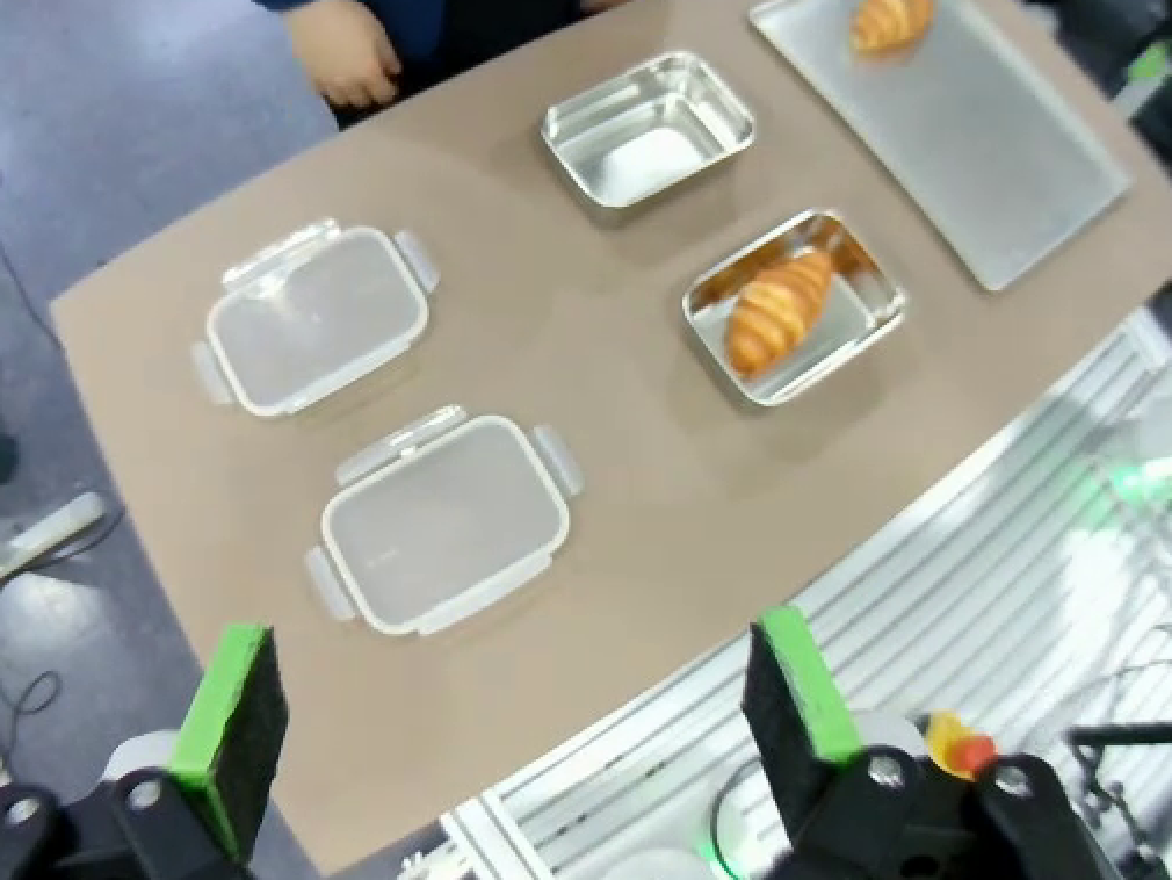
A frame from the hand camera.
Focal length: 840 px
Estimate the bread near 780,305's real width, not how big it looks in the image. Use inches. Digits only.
2.7
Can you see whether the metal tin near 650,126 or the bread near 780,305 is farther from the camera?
metal tin
